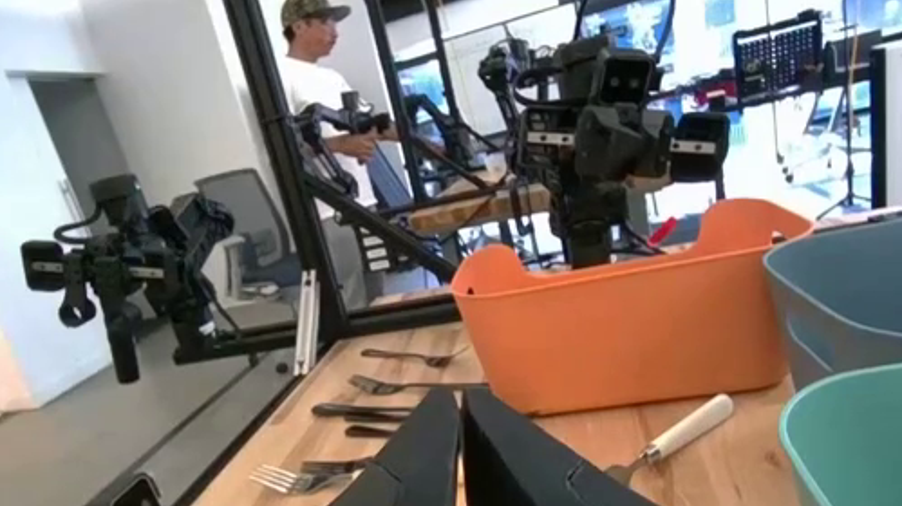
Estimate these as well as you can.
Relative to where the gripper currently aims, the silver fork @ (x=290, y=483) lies 0.113 m to the left and 0.245 m down.
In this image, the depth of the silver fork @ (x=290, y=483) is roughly 0.488 m.
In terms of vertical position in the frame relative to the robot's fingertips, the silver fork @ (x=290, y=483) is further down.
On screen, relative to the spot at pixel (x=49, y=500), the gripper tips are higher.
